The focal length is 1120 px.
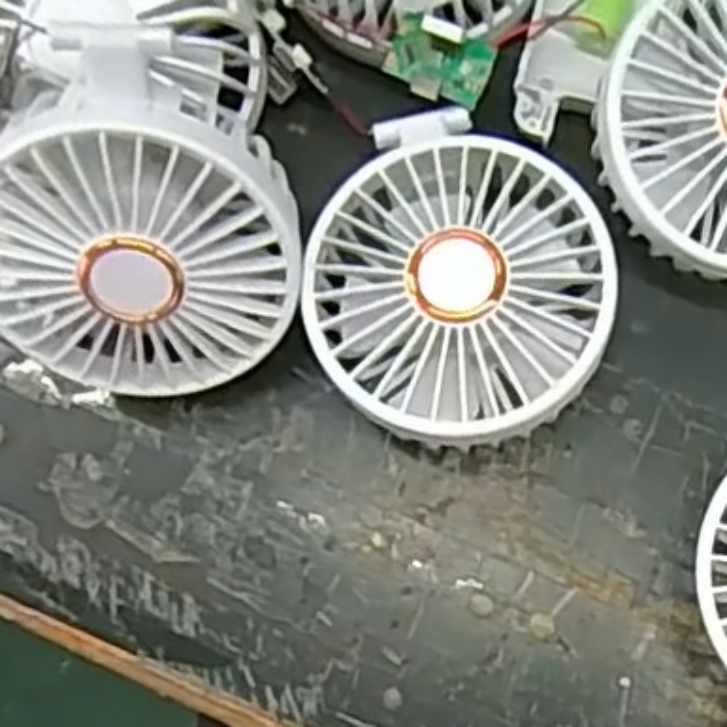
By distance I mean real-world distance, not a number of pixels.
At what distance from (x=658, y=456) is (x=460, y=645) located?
0.273ft

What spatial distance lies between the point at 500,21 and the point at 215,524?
0.18 metres

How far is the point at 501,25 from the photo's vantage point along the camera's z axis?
36.2 centimetres

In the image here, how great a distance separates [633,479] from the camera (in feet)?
1.10

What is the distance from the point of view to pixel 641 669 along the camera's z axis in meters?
0.32

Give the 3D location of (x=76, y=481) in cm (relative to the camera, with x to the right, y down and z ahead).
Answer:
(-8.8, 3.8, 36.2)

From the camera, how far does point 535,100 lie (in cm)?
36.1

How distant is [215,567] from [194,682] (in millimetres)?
35

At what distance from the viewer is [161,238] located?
31.1cm

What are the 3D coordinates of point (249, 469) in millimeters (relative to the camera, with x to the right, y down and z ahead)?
(-35, 34, 355)

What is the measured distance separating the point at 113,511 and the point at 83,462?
1.9 centimetres

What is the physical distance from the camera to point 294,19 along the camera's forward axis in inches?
14.76

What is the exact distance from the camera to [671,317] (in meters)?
0.35

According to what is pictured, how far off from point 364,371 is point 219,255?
50 mm

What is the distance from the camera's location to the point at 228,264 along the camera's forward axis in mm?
318

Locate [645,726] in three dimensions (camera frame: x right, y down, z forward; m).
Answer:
(0.082, 0.106, 0.315)

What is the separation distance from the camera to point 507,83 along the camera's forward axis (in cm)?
35.8

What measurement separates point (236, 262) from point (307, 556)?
0.301ft
